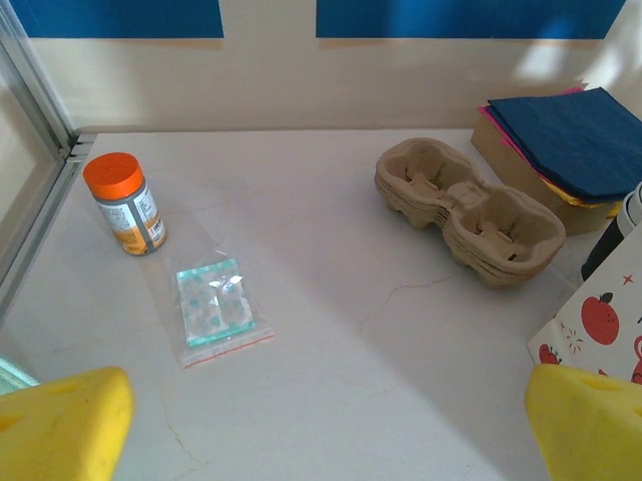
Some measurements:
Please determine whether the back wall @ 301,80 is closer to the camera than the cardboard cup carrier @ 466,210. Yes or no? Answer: no
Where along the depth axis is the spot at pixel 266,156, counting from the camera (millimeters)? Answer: 572 mm
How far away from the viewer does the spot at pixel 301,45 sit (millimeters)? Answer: 543 mm
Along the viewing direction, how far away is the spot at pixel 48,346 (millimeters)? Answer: 378 mm
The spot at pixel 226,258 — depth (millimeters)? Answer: 453 mm
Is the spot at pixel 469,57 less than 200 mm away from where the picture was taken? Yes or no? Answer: no
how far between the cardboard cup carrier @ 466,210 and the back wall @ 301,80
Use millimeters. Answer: 320 mm
